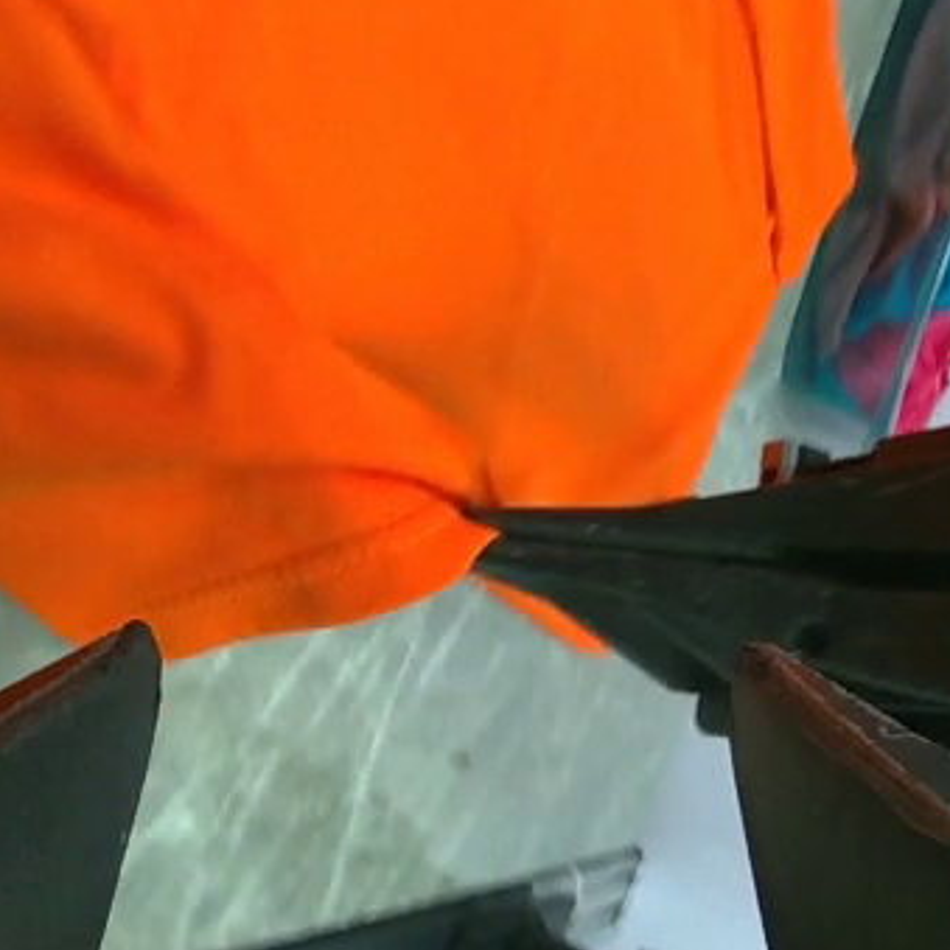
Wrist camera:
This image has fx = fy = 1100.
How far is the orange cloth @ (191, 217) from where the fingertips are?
13.2 centimeters
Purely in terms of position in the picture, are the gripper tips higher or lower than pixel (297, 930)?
higher
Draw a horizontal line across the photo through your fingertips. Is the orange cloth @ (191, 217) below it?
no
